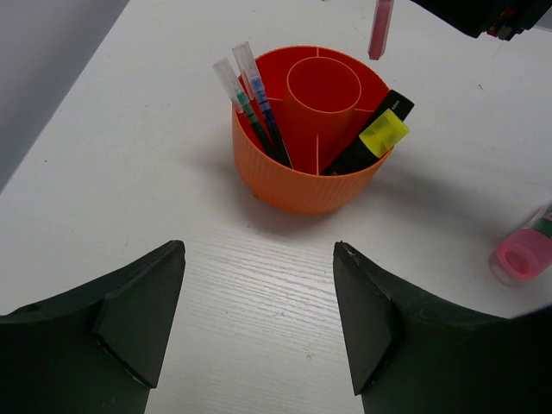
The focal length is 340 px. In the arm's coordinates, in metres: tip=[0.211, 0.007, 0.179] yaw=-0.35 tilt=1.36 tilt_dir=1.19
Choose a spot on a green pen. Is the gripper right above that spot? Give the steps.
Green pen: pixel (222, 69)
Where the gripper would land: (238, 316)
Gap right in the picture ≈ -0.026 m
Gap up in the picture ≈ 0.175 m
Picture right, in the arm's axes = (cos(yaw), sin(yaw)) = (cos(-0.35), sin(-0.35)) = (0.939, -0.343)
Picture up, in the arm's axes = (-sin(yaw), cos(yaw)) = (0.343, 0.939)
Move = gap right * picture right + gap up * picture up = -0.026 * (0.939, -0.343) + 0.175 * (0.343, 0.939) = (0.036, 0.173) m
Target = tip + move = (0.211, 0.007) + (0.036, 0.173) = (0.247, 0.180) m
Length of the move = sqrt(0.036^2 + 0.173^2) = 0.177 m
Lined up (within 0.02 m)? 0.177 >= 0.02, so no
